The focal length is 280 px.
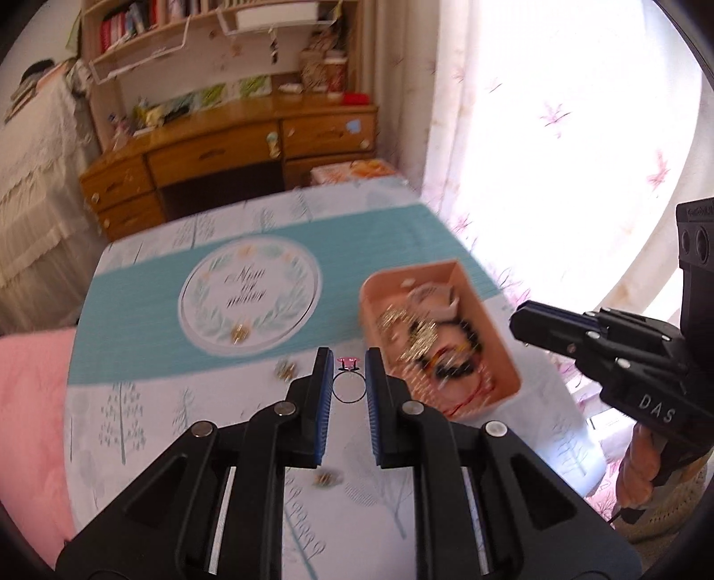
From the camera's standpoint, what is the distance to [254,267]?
1.196 feet

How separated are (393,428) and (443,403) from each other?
0.644ft

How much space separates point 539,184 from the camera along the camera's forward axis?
344mm

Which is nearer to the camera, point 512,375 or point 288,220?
point 512,375

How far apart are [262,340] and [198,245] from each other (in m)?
0.22

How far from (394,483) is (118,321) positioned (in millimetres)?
408

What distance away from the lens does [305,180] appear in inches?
36.98

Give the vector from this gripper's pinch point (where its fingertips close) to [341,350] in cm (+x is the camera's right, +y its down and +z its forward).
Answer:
(-0.9, 4.0, 15.4)

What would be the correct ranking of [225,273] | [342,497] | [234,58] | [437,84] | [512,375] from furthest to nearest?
[234,58]
[437,84]
[225,273]
[512,375]
[342,497]

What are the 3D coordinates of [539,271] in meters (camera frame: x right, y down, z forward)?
(0.349, -0.015, 0.419)

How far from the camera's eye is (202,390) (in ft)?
0.80

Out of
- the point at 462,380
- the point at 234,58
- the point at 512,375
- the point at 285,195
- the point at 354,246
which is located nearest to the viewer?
the point at 512,375

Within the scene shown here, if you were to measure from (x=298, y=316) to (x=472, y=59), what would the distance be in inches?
22.19

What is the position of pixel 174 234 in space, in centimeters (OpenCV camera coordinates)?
(-31.8, -8.2, 41.9)

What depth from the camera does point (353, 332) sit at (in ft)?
0.98

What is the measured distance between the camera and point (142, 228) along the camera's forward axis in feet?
2.77

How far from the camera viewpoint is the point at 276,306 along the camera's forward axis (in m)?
0.32

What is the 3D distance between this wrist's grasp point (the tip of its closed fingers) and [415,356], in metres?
0.15

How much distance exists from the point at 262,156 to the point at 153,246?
0.56m

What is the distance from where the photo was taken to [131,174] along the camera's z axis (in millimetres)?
682

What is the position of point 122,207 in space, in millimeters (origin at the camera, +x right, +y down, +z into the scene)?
(-860, -275, 747)

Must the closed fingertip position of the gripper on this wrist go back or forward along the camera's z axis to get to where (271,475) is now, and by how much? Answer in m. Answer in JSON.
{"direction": "back", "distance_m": 0.080}

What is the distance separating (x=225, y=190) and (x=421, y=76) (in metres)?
0.75

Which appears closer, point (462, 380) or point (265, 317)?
point (462, 380)

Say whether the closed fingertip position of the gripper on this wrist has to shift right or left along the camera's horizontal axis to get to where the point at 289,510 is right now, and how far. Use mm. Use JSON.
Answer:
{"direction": "left", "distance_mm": 52}

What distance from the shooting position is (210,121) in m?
0.77

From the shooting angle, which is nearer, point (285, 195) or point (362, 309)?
point (362, 309)
